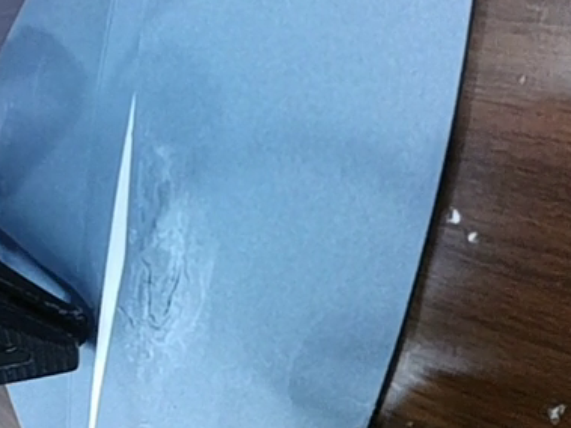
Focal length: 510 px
Query: Does the spot at pixel <317, 44> lie beyond 0.04 m of the camera?
A) No B) Yes
Result: B
Query: Which is farther from the spot the photo was taken from, the spot at pixel <525, 85> or the spot at pixel <333, 154>?
A) the spot at pixel <333, 154> B) the spot at pixel <525, 85>
Result: A
Query: Less than 0.06 m between the lens and the spot at pixel <445, 252>?
A) Yes B) No
Result: B
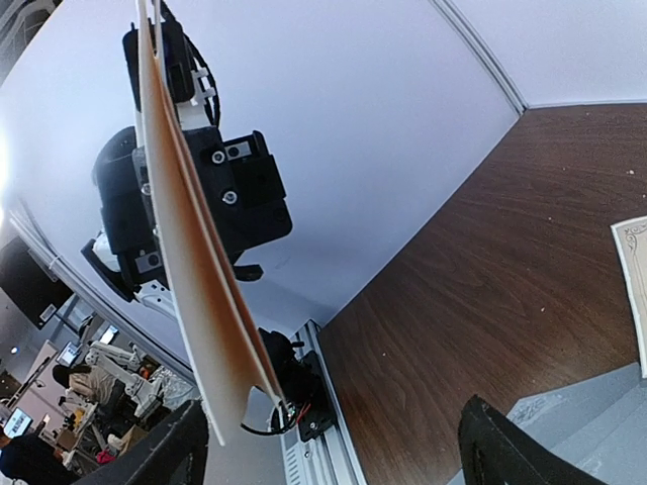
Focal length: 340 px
Query: Does the spot at pixel <103, 60> lie beyond 0.4 m of the camera?
A) No B) Yes
Result: B
Query: Less than 0.9 m between the lens and the spot at pixel <420, 251>?
A) Yes B) No
Result: A
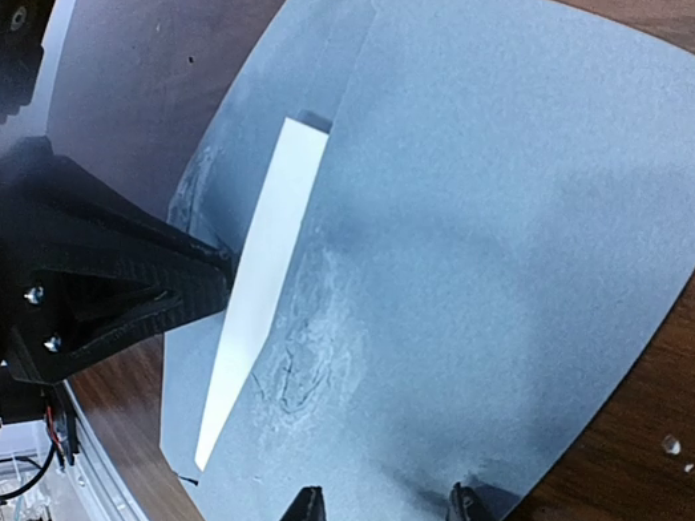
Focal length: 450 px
Query: Does the spot at pixel <595, 52> lie beyond 0.2 m of the camera?
A) No B) Yes
Result: A
Query: Less than 0.4 m between the lens and the spot at pixel <128, 95>?
A) No B) Yes
Result: B
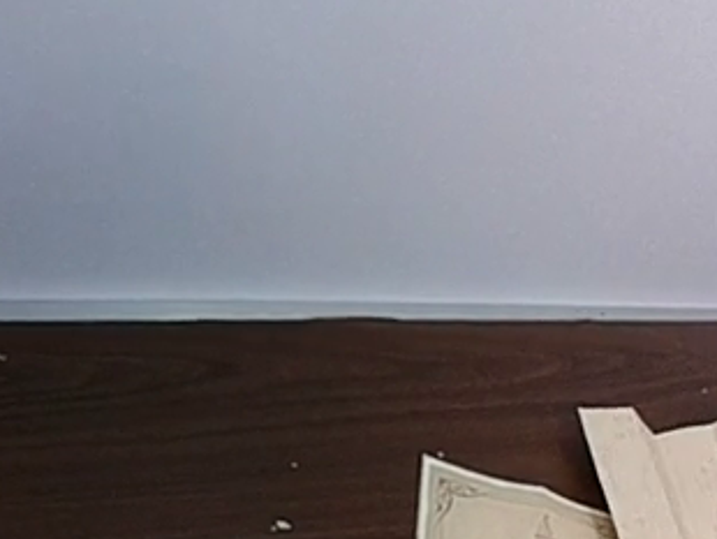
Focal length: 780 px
Query: Does the spot at pixel <632, 523> lie beyond 0.2 m of the camera?
A) Yes B) No
Result: A
Query: Less than 1 m between the lens and the spot at pixel <382, 271>?
A) Yes B) No
Result: A
